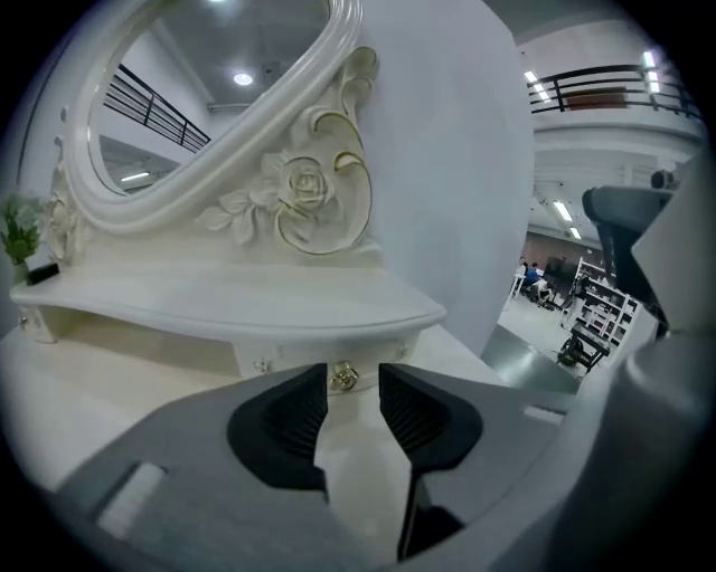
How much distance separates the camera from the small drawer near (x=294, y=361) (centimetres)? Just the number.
11.9

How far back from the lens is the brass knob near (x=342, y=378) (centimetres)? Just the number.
13.5

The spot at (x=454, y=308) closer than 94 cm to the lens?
Yes

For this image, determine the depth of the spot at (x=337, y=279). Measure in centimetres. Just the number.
18.9

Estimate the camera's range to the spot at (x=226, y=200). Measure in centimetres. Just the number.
15.3

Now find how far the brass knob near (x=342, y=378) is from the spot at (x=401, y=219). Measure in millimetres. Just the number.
249

